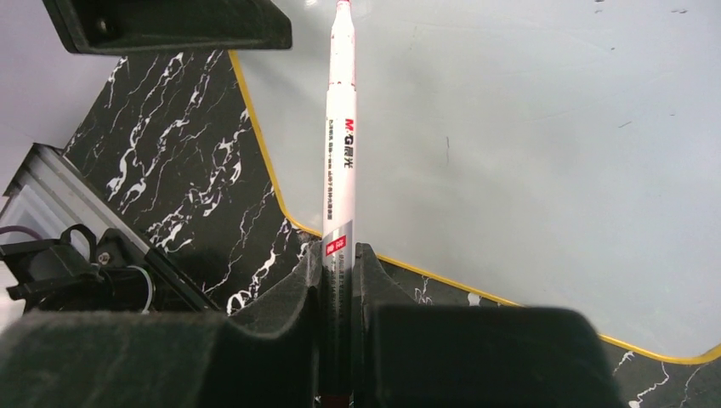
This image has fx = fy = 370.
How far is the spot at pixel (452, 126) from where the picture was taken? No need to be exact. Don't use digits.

Twenty-one centimetres.

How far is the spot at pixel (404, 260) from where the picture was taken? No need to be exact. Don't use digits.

Thirty-three centimetres.

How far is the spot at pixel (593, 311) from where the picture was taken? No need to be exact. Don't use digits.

Twenty-seven centimetres.

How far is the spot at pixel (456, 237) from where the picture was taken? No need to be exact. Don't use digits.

Twenty-eight centimetres.

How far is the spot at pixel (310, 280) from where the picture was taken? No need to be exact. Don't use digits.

Ten centimetres.

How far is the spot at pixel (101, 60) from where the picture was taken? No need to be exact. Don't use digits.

Fifty-three centimetres.

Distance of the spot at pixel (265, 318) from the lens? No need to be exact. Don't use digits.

Seven centimetres.

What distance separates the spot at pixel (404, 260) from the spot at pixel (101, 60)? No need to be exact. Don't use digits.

Fifty-four centimetres.

